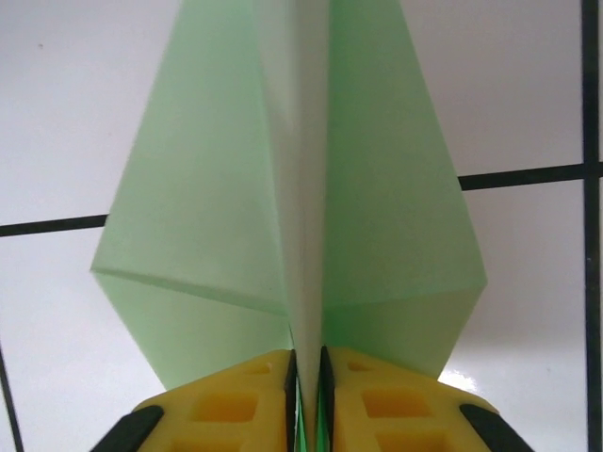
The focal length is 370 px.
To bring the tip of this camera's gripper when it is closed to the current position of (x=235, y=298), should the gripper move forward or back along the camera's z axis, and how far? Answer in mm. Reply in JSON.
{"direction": "forward", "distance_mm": 21}

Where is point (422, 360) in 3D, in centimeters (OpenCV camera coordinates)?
(3.6, 3.8, 10.9)

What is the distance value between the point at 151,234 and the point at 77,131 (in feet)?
0.136

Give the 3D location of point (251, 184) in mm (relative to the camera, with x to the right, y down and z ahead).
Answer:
(-15, -14, 112)

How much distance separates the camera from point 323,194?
10.9 centimetres

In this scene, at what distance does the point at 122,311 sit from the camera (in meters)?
0.126

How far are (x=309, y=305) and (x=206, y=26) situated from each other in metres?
0.088

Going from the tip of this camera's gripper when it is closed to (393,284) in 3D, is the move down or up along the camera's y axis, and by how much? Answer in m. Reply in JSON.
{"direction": "up", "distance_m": 0.019}

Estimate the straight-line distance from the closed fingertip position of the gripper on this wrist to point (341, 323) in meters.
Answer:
0.020

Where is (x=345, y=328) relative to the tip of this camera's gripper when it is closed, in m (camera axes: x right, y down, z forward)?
(0.011, -0.006, 0.016)

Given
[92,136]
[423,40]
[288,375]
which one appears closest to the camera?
[288,375]

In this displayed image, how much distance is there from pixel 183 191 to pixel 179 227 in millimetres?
11

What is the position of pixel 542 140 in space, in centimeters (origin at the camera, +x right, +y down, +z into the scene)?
(6.3, -2.3, 9.6)

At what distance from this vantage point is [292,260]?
11.1 cm

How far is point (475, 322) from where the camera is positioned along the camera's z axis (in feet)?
0.350

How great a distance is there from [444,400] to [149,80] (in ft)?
0.376

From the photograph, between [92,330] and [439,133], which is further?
[92,330]

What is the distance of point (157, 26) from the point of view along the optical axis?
110mm

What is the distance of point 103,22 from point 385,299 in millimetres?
120

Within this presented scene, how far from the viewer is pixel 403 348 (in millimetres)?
108

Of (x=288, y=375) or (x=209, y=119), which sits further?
(x=209, y=119)

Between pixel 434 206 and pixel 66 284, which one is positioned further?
pixel 66 284

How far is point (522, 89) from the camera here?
95 mm

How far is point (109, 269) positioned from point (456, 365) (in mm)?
114

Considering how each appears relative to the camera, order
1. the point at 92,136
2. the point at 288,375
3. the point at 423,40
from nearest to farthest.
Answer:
the point at 288,375 < the point at 423,40 < the point at 92,136

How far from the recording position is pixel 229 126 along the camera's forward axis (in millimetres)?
112

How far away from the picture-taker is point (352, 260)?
0.108 metres
